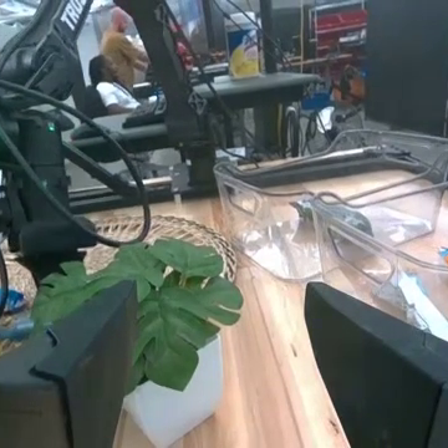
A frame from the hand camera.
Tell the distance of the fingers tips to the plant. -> 12.5 centimetres
